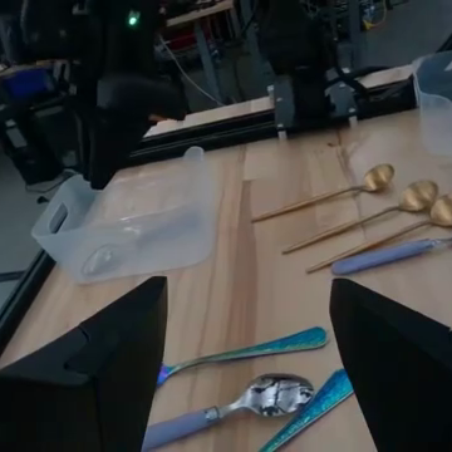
lateral delta fingertips to the handle located at x=372, y=259
Tell me briefly. Estimate: 0.134 m right.
the teal-handled spoon located at x=310, y=339 less than 0.48 m from the end effector fingertips
(Y/N) Y.
Along the gripper's pointing direction, how far is the fingertip plane from the handle located at x=372, y=259? Answer in a sentence. That'd be 0.257 m.
